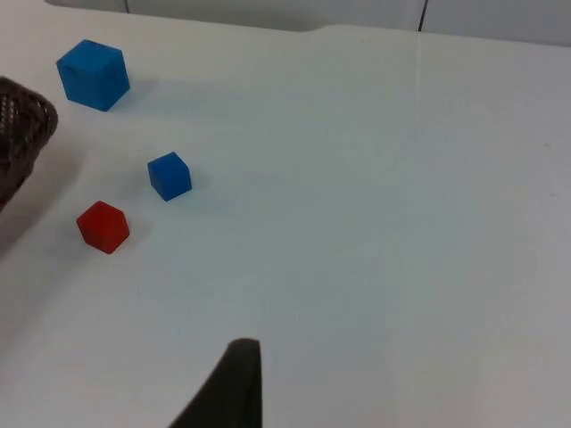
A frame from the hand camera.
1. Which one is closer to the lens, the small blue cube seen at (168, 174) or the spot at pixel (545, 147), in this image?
small blue cube seen at (168, 174)
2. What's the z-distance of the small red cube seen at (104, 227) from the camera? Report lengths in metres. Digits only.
0.459
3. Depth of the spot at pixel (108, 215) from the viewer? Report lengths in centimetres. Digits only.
46.6
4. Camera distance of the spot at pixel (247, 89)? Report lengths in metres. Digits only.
0.635
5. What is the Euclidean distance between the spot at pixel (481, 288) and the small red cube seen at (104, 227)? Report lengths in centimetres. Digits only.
32.2
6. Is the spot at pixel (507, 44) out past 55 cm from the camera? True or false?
True.
